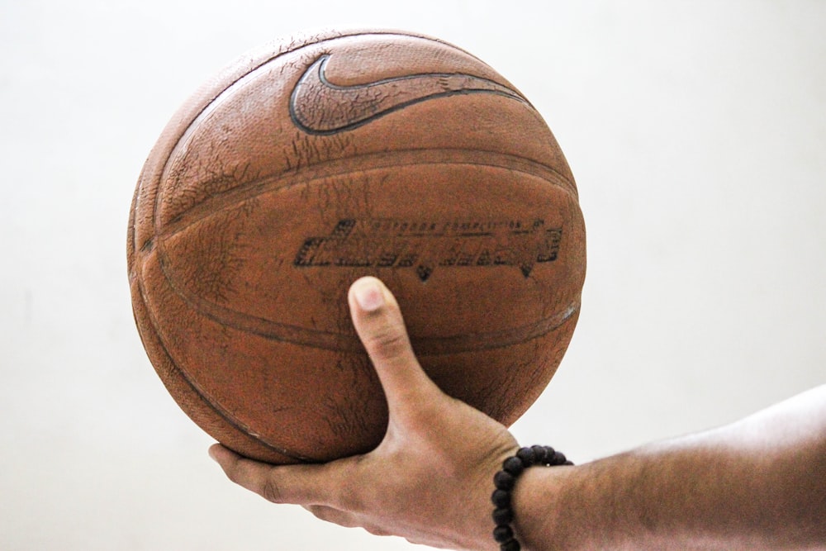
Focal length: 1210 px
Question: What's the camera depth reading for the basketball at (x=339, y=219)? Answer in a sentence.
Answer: The distance from the camera to the basketball at (x=339, y=219) comes out to 61.4 cm.

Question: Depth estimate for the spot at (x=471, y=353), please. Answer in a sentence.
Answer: Relative to the camera, the spot at (x=471, y=353) sits at a depth of 63.7 cm.

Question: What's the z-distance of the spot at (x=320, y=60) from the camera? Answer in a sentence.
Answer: The spot at (x=320, y=60) lies at roughly 66.1 cm from the camera.

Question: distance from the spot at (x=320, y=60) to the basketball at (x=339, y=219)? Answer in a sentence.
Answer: The spot at (x=320, y=60) and the basketball at (x=339, y=219) are 10.1 cm apart.

